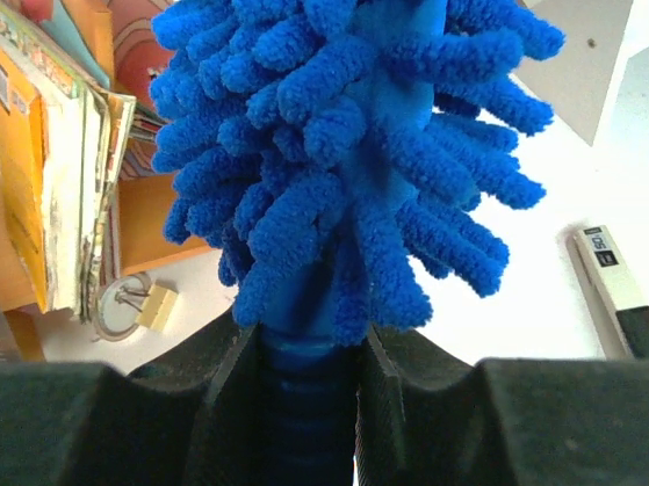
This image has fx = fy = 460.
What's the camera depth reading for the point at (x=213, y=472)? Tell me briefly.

Looks like 6.5 centimeters.

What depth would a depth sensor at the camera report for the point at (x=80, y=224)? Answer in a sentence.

The depth is 36.0 centimeters.

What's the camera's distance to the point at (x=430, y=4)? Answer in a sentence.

It's about 8.2 centimeters away.

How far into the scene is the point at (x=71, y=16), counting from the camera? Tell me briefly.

Around 35.8 centimeters.

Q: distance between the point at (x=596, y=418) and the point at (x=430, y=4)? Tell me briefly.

Straight line: 7.5 centimeters.

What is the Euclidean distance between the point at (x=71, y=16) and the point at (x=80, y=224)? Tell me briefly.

Close to 16.9 centimeters.

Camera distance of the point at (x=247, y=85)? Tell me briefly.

8.3 centimeters from the camera.

